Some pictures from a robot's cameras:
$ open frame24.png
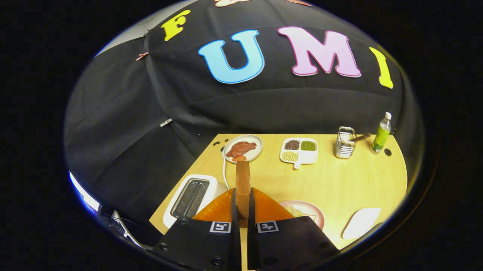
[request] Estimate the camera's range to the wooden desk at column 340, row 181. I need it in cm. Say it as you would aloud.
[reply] thirty-one centimetres
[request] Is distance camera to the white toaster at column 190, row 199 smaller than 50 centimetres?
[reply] yes
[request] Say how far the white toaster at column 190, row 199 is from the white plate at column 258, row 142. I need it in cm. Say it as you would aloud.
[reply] forty-five centimetres
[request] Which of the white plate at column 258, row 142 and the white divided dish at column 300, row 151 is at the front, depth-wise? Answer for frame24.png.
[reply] the white divided dish
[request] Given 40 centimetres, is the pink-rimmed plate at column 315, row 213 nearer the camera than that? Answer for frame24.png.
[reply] yes
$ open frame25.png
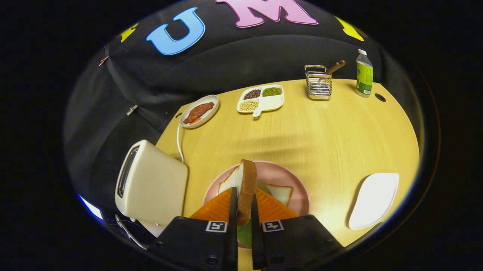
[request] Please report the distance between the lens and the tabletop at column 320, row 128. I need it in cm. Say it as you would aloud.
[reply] twenty-five centimetres
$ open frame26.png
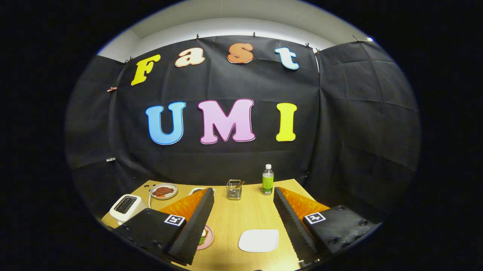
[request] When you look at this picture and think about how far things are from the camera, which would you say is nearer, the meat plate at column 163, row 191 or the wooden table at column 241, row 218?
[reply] the wooden table
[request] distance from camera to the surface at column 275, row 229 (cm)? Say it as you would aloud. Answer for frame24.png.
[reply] six centimetres
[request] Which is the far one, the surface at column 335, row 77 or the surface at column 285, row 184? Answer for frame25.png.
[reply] the surface at column 335, row 77
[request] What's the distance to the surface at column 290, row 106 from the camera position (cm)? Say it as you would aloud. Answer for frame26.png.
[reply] eighty-three centimetres
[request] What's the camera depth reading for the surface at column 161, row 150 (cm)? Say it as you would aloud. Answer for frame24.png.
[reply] seventy-six centimetres
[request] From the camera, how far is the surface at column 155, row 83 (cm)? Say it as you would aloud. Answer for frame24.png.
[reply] sixty-five centimetres
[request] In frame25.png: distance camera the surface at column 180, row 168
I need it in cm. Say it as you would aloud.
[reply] twenty-eight centimetres
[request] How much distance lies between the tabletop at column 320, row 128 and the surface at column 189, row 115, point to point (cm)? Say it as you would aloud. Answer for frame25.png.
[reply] fifty centimetres
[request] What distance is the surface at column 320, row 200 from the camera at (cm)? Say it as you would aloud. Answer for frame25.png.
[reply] sixteen centimetres
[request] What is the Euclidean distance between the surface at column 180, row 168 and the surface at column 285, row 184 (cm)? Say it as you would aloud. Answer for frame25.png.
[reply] twenty-five centimetres
